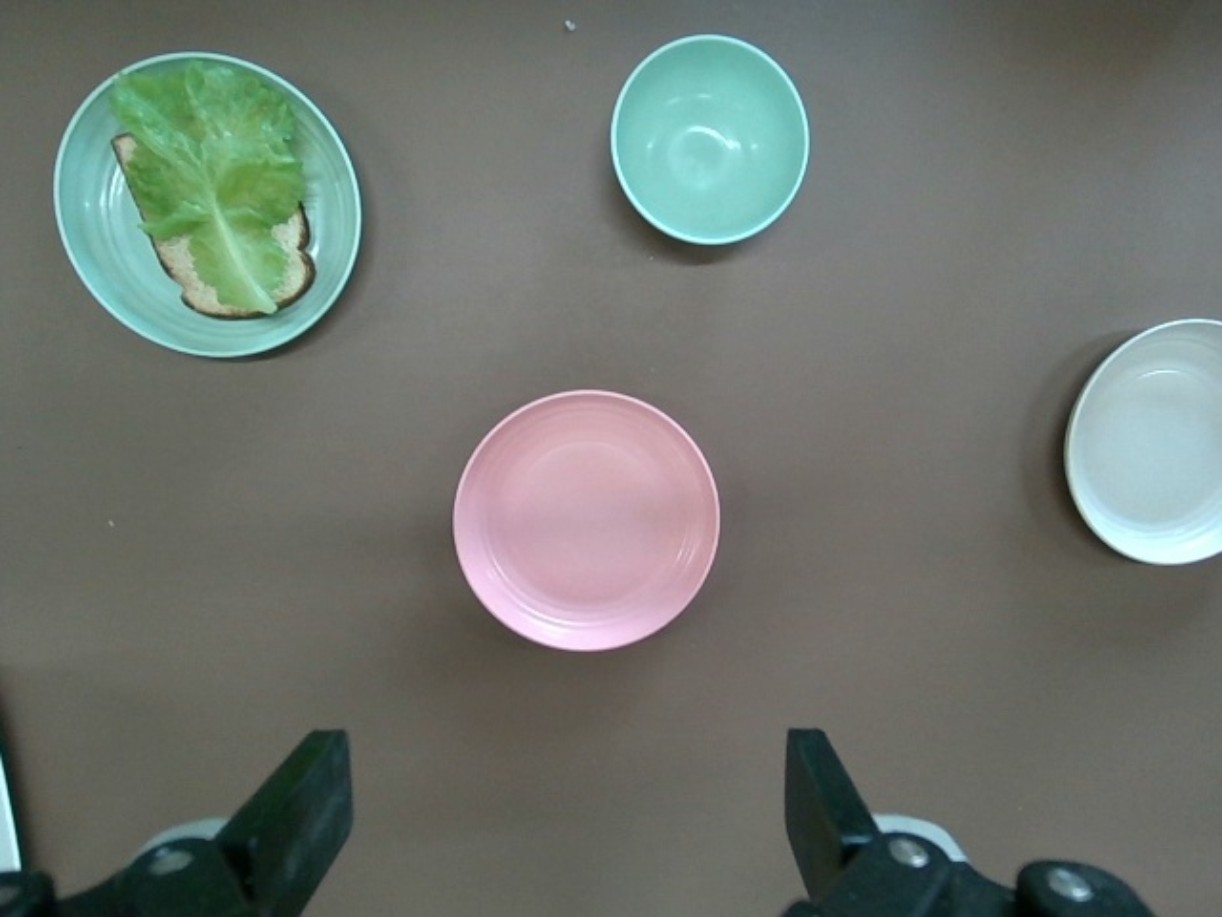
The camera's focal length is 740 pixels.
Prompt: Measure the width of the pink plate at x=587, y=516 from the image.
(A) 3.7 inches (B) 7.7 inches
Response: (B)

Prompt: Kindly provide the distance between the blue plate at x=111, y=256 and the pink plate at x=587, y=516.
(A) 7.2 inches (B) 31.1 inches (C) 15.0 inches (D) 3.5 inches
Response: (C)

